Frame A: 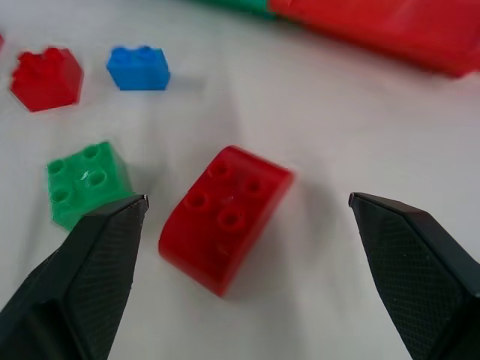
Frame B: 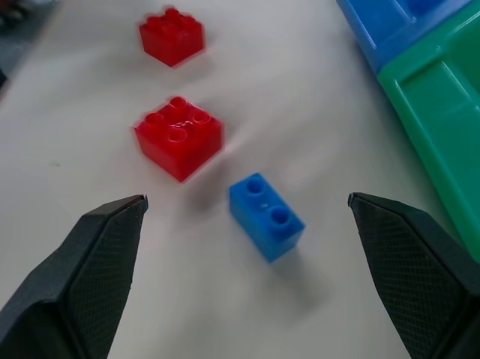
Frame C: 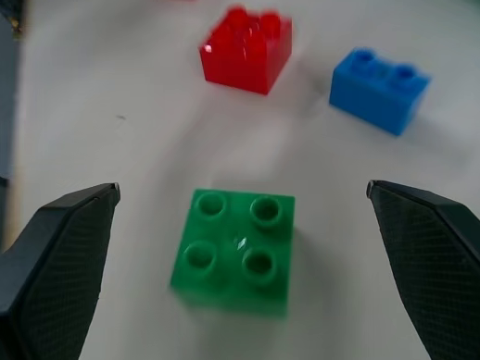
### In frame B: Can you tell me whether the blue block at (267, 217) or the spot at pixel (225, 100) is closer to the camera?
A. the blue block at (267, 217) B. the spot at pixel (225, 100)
A

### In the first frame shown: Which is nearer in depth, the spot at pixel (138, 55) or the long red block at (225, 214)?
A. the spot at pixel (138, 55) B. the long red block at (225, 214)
B

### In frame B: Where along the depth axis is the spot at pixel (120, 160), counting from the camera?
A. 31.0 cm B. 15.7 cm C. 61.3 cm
B

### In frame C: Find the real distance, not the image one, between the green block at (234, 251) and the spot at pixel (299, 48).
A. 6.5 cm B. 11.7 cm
B

